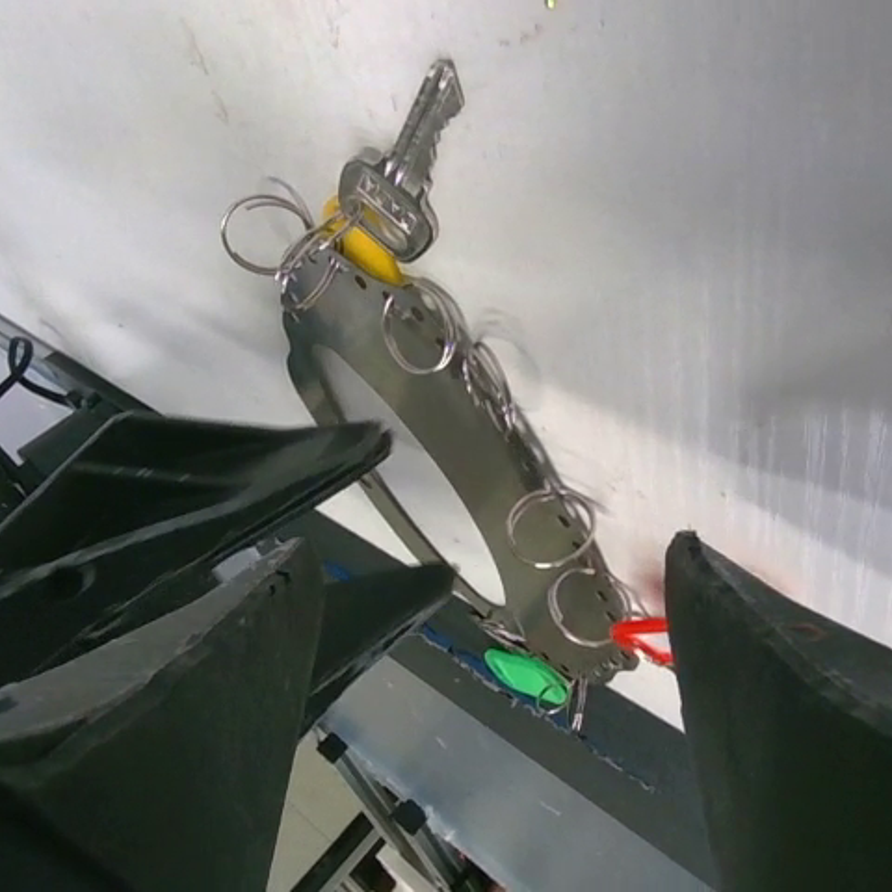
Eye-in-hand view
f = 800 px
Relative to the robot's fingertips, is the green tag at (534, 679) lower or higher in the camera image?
lower

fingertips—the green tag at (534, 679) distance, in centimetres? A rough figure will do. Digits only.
18

